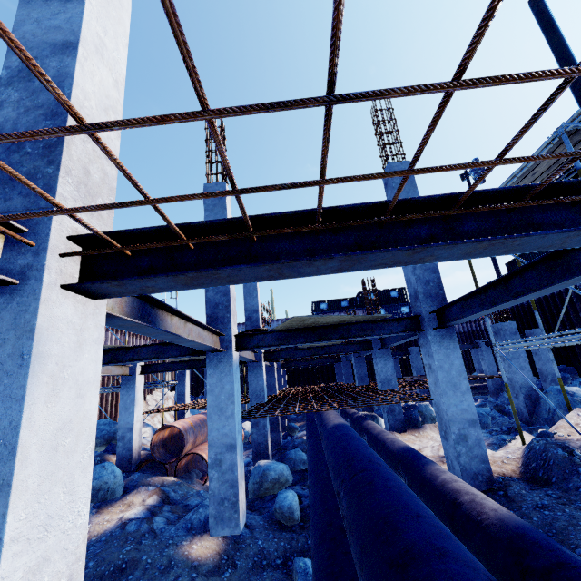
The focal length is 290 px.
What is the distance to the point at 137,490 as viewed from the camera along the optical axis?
7.93 metres

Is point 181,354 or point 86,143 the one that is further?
point 181,354

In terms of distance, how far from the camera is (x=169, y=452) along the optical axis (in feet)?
36.9

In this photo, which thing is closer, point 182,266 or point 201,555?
point 182,266

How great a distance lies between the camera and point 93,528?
6.47 metres

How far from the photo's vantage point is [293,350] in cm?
1170

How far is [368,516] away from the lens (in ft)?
6.67

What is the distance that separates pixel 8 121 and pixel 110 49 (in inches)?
52.1

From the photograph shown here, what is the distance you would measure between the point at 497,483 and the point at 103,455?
12.5m

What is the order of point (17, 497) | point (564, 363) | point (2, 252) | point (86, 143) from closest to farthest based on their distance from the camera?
point (17, 497), point (2, 252), point (86, 143), point (564, 363)

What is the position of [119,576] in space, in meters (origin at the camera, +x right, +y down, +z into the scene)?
(-3.04, 5.08, 5.16)

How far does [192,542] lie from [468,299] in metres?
7.41

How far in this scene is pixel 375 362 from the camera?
11.4 meters

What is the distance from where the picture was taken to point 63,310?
192 cm

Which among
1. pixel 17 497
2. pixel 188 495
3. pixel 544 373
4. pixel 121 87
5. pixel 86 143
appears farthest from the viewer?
pixel 544 373

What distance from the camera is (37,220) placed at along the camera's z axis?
1.91 m

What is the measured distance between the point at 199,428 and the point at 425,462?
967 cm

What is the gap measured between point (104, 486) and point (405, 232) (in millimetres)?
10153

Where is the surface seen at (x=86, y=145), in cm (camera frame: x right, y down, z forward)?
(-164, -116, 233)

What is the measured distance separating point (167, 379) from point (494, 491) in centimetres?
2625

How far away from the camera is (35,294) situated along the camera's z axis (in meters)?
1.76

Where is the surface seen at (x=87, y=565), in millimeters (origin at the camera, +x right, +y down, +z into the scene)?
(-3743, 5066, 5359)

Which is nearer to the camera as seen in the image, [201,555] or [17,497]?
[17,497]
